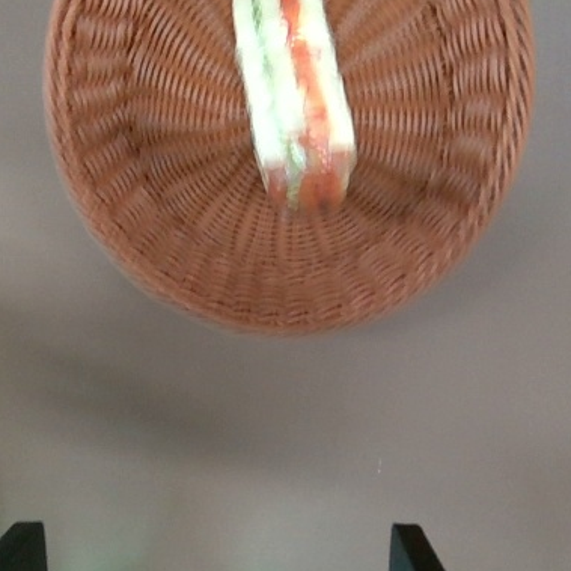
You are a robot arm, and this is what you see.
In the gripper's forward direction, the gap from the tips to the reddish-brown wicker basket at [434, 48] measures 9.3 inches.
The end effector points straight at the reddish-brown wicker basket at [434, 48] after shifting 4.7 inches right and 7.9 inches up.
